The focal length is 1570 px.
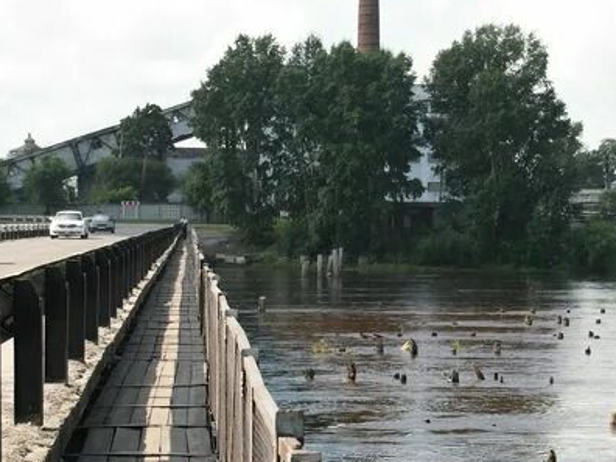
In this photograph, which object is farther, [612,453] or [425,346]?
[425,346]

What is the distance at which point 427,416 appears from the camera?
48.4m

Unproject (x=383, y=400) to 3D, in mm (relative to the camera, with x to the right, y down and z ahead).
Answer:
(2490, 5604, 51835)

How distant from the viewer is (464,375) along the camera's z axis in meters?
58.7

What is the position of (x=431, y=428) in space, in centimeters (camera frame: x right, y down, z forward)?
(362, 579, 4585)

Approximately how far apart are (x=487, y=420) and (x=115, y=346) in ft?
89.8

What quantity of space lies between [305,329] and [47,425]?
65.8 metres

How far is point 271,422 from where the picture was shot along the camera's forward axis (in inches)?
246

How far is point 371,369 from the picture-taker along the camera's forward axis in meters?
60.5

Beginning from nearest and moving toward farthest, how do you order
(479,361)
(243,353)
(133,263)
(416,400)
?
(243,353), (133,263), (416,400), (479,361)

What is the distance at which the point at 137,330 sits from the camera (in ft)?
92.1

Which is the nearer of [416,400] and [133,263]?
[133,263]

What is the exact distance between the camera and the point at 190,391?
18.2 metres

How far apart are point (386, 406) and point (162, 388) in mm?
32491

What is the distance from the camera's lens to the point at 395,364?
62.3 metres

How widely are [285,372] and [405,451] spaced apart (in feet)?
60.2

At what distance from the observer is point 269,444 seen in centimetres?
660

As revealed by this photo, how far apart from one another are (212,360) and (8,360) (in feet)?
10.7

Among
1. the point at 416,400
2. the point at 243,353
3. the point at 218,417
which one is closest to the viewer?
the point at 243,353

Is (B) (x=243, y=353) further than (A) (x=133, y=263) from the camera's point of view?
No

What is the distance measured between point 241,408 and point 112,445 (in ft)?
17.5

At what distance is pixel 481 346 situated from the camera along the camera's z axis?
70.0 meters

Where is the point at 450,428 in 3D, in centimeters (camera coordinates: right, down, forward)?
(417, 580, 4594)
